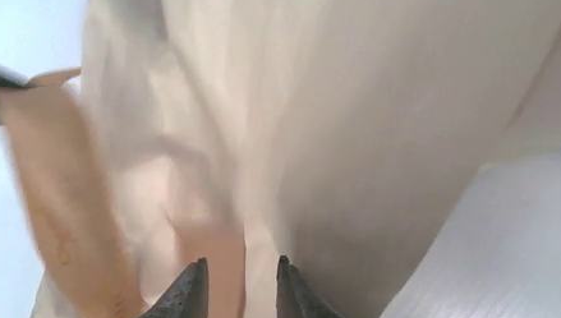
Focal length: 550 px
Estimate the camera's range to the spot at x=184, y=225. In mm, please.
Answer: 205 millimeters or so.
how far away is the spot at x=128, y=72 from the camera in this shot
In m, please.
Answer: The depth is 0.216 meters.
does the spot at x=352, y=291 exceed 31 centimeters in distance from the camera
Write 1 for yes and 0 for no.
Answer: 0
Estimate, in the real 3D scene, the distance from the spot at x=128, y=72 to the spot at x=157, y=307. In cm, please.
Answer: I get 13.3 centimeters.
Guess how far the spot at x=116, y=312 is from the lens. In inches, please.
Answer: Close to 6.9 inches.
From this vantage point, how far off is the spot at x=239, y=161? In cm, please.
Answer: Looks like 18.5 centimeters.
